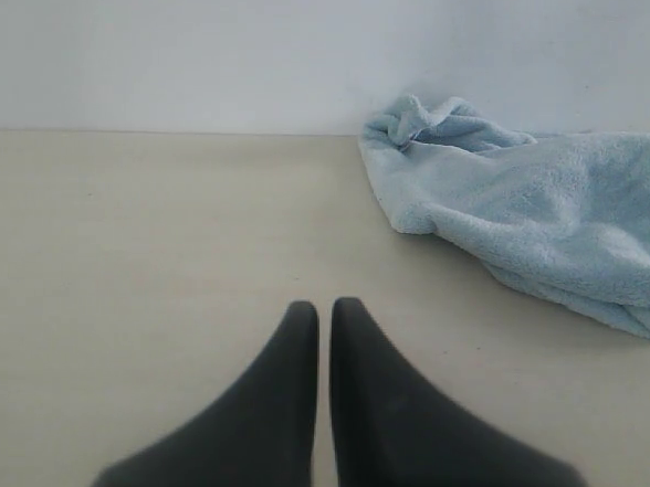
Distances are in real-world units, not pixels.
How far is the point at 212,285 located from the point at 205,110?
30.0 centimetres

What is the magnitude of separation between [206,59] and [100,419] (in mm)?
423

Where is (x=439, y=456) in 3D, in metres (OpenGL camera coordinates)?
(0.012, -0.023, -0.060)

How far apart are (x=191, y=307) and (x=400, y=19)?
1.279ft

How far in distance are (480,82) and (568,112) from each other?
0.12 metres

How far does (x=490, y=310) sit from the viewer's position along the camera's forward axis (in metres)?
0.41

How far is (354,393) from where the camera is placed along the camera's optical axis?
0.08 meters

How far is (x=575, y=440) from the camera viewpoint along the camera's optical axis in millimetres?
321

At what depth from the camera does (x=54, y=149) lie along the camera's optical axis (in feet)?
2.02

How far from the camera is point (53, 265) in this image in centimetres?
44.1

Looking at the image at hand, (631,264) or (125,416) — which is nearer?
(125,416)

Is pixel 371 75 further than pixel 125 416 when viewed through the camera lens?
Yes

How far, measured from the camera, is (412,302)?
41.7 cm

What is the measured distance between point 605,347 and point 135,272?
353 millimetres

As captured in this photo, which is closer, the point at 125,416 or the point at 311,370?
the point at 311,370

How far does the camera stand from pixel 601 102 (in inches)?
25.72

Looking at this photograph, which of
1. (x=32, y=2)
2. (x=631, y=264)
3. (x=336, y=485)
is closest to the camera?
(x=336, y=485)

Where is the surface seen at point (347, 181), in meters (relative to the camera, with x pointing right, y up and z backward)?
(0.024, 0.066, -0.574)

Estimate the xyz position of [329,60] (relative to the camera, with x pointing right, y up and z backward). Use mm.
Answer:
(6, 210, -614)

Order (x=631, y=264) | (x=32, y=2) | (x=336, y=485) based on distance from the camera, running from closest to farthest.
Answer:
1. (x=336, y=485)
2. (x=631, y=264)
3. (x=32, y=2)

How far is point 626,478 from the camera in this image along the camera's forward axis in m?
0.30

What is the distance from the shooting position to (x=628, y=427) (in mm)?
330

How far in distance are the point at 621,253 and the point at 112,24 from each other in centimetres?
54.0
